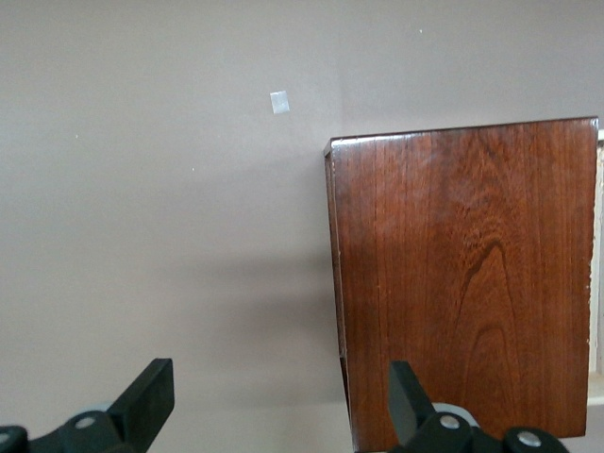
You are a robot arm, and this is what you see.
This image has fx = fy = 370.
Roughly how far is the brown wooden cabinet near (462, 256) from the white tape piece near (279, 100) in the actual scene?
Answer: 0.340 meters
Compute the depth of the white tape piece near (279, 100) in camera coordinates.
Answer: 0.539 meters
